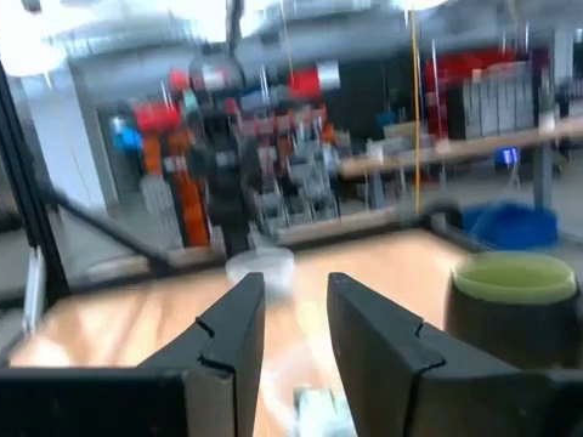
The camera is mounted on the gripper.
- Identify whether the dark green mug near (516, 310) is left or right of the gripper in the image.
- Right.
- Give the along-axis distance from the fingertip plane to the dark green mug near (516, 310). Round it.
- 15 cm.
